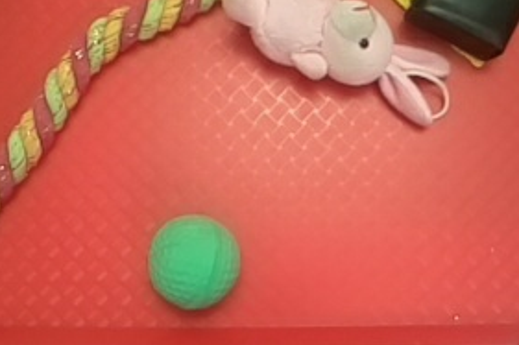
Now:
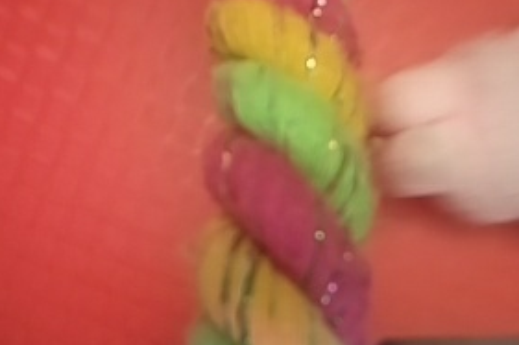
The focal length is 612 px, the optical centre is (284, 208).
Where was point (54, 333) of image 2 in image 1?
[51, 35]
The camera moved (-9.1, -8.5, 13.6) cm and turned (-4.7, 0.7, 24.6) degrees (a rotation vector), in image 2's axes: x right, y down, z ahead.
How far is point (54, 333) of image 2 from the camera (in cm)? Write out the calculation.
In image 1: (51, 35)
Lens distortion: small
Corrected for the turn = (51, 35) rotated by (4.7, -0.7, -24.6) degrees = (-25, 99)
Disparity in y = 99 - 333 = -234 px
Pixels from centre = 99 - 208 = -109 px
Depth = (focal length × move down - pixels from centre × move ahead) / disparity = (612 × (-8.5) - (-109) × 13.6) / (-234) = (-5202 - (-1482.4)) / (-234) = -3719.6 / (-234) = 15.9 cm
